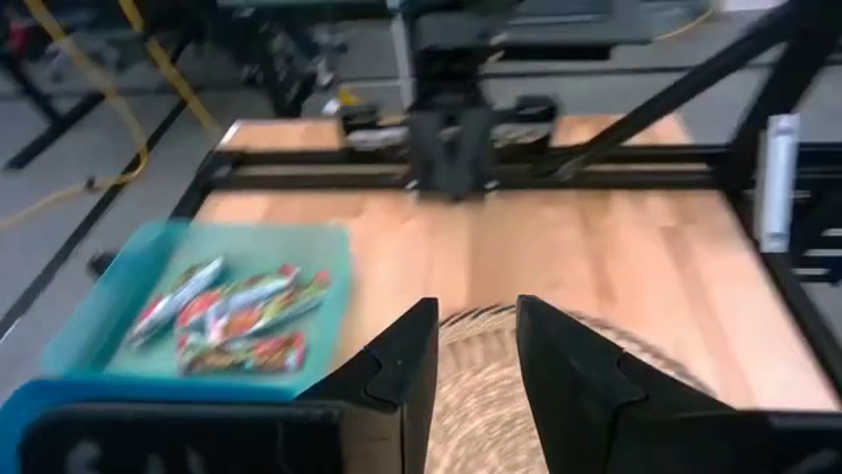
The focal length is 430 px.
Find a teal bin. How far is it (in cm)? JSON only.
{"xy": [88, 356], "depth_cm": 41.3}
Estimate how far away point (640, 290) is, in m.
0.462
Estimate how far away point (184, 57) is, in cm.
298.9
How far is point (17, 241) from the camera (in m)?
1.841
